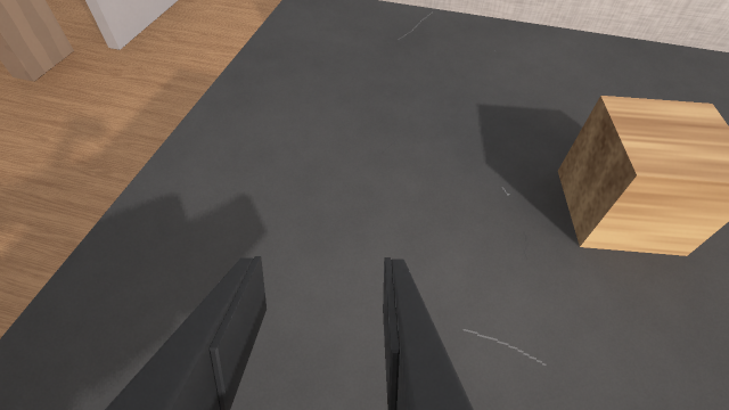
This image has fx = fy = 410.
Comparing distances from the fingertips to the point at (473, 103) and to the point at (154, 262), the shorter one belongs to the point at (154, 262).
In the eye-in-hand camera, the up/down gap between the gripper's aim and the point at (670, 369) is 6.2 centimetres down.
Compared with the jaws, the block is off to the right.
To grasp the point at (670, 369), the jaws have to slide right.
